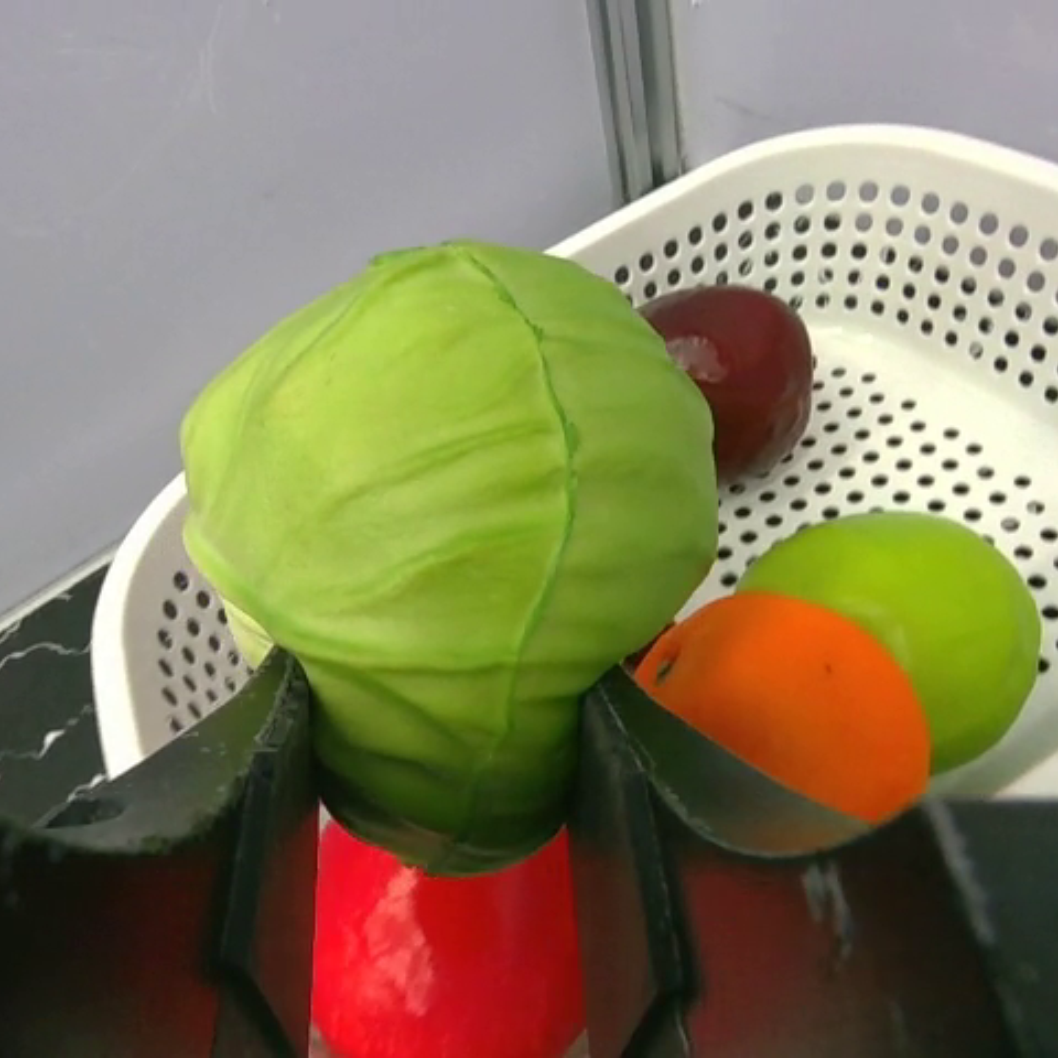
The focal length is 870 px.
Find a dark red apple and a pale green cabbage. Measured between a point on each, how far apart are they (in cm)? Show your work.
Dark red apple: pixel (752, 364), depth ≈ 29.7 cm
Pale green cabbage: pixel (455, 508), depth ≈ 10.5 cm
Gap across the image ≈ 11.6 cm
Depth gap = 29.7 - 10.5 = 19.2 cm
Total distance = √(gap across the image² + depth gap²) = √(11.6² + 19.2²) = 22.4 cm
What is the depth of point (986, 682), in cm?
21.5
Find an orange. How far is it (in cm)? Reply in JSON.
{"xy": [785, 695], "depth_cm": 18.1}
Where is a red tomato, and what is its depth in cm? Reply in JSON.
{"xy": [444, 951], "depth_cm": 18.5}
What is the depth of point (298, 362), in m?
0.118
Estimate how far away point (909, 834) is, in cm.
3.7
